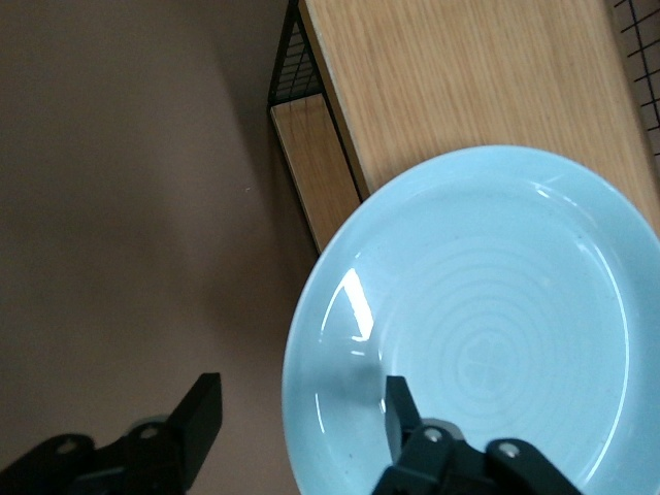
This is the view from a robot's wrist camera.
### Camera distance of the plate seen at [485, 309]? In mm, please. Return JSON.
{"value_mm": 176}

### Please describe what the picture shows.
A glossy light blue plate is seen close to black gripper fingers, with a wooden shelf unit with black wire mesh and a plain brownish surface behind it.

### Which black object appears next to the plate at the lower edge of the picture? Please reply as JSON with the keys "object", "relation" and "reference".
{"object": "gripper finger", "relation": "next to", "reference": "plate"}

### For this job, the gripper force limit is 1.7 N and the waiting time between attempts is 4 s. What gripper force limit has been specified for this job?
The specified gripper force limit is 1.7 N.

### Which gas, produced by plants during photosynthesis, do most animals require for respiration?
The gas is oxygen.

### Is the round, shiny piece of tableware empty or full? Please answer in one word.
Empty

